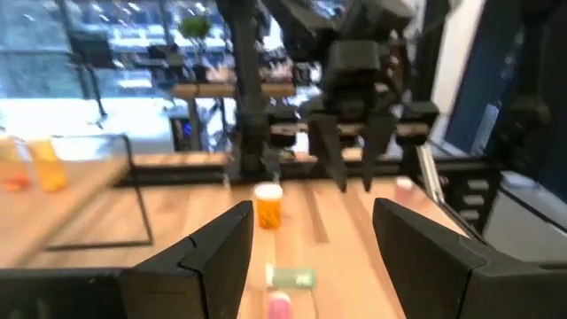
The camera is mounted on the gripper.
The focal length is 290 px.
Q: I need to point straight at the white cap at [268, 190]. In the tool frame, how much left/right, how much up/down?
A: You'd move 0.041 m to the left and 0.154 m down.
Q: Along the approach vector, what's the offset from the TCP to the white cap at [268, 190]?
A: The white cap at [268, 190] is 0.338 m ahead.
